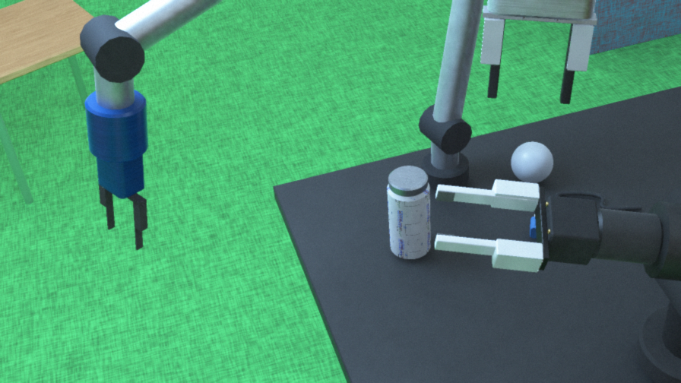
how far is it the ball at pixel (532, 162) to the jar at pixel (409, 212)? 26 centimeters
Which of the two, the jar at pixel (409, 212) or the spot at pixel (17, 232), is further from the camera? the spot at pixel (17, 232)
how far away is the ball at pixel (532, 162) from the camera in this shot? 141 centimeters
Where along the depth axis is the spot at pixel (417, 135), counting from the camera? 298 centimeters
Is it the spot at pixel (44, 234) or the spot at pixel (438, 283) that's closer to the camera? the spot at pixel (438, 283)
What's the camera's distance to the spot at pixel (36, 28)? 279 centimeters
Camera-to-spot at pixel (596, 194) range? 141 centimeters
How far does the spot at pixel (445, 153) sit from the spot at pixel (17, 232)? 177 centimeters
